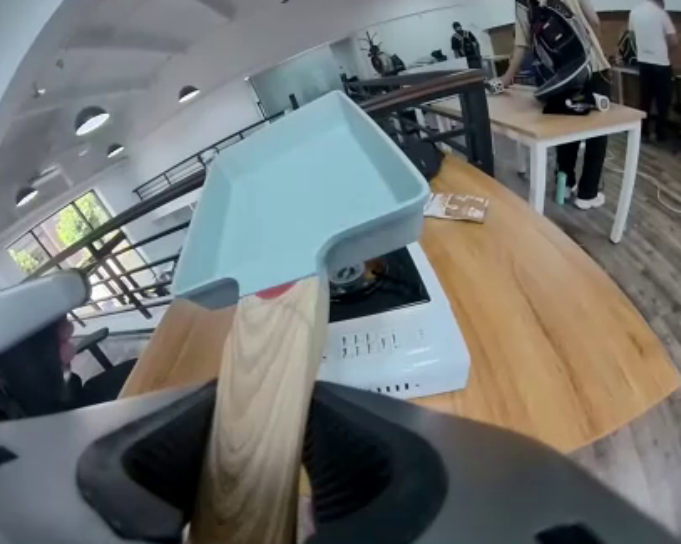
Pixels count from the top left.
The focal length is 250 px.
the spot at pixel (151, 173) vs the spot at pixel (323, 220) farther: spot at pixel (151, 173)
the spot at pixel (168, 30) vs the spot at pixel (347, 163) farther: spot at pixel (168, 30)
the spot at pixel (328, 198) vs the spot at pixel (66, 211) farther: spot at pixel (66, 211)
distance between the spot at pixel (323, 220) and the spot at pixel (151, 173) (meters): 7.0
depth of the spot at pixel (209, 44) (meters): 3.5
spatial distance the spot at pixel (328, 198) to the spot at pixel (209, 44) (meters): 6.1
